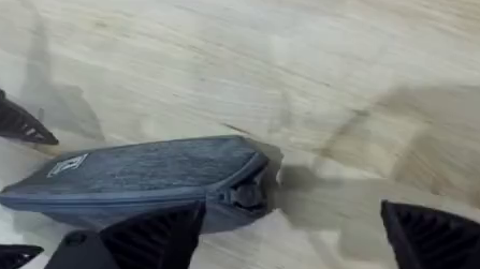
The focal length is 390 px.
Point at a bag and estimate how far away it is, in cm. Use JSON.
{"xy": [102, 185], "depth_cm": 32.4}
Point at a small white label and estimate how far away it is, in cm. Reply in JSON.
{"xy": [71, 164], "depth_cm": 36.6}
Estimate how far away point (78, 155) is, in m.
0.385
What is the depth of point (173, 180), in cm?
31.6
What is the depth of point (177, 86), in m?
0.382
